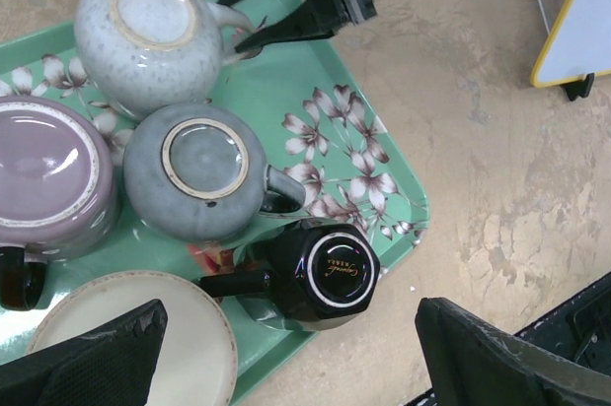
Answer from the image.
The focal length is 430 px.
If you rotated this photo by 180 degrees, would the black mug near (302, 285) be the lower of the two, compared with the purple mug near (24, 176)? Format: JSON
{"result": "no"}
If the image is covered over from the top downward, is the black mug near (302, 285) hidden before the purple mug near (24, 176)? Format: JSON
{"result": "no"}
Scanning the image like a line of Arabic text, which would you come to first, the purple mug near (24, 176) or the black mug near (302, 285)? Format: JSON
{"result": "the black mug"}
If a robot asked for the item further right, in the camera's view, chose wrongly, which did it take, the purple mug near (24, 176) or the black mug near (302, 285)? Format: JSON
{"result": "the purple mug"}
